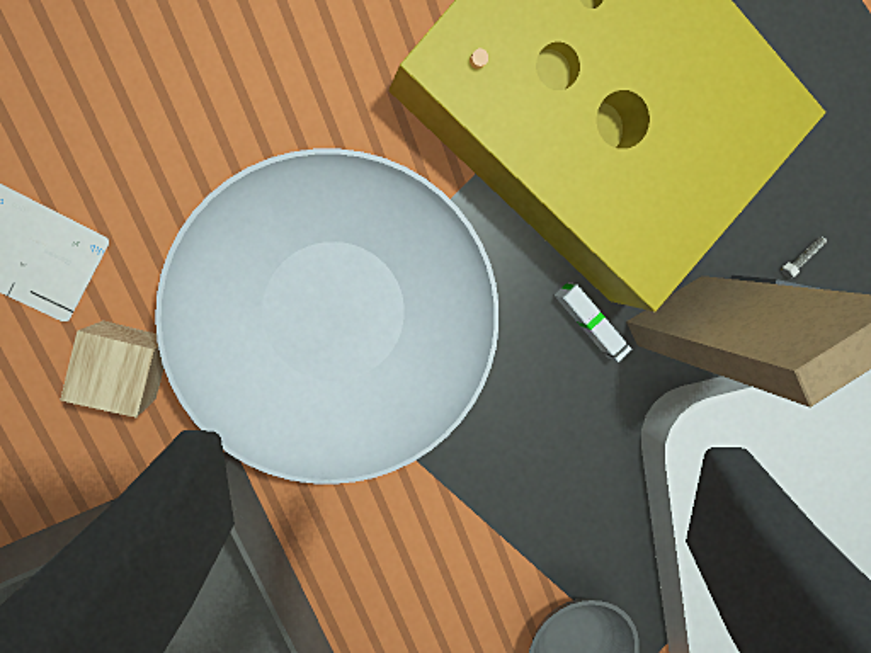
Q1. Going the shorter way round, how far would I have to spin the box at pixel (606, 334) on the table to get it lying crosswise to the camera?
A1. roughly 48°

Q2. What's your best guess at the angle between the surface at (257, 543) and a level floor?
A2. roughly 90°

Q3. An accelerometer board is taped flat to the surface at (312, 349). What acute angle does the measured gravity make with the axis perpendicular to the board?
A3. roughly 0°

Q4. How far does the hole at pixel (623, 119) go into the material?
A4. roughly 3.1 centimetres

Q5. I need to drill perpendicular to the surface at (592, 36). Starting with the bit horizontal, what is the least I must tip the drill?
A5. roughly 90°

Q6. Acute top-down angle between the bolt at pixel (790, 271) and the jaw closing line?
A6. roughly 43°

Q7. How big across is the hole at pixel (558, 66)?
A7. roughly 2.4 centimetres

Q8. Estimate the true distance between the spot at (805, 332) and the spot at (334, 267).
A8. roughly 24.8 centimetres

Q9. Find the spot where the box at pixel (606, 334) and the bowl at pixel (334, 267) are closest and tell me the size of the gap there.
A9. roughly 5.6 centimetres

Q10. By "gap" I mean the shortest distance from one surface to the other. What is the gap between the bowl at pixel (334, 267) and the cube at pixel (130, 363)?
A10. roughly 0.7 centimetres

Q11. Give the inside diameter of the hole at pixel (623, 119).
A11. roughly 3.0 centimetres

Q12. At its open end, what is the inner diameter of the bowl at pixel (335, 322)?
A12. roughly 17.5 centimetres

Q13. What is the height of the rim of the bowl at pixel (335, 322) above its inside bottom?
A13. roughly 4.5 centimetres

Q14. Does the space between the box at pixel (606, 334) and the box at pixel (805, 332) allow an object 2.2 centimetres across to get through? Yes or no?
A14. no

